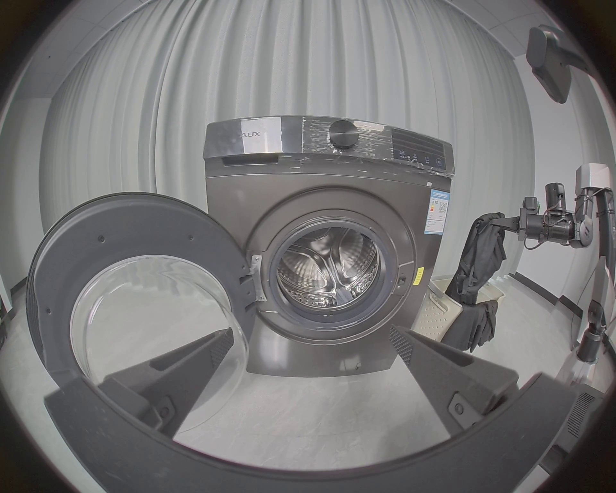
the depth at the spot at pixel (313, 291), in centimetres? The camera is 75.2 centimetres from the spot at pixel (313, 291).
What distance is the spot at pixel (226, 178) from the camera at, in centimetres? I'd estimate 32.5 centimetres.
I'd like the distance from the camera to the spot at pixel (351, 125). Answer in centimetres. 28.2 centimetres.
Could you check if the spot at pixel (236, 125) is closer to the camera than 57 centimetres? Yep
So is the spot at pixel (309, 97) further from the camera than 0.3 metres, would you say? Yep
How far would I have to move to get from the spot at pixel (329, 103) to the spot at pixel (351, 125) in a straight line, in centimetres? I get 63.3 centimetres.
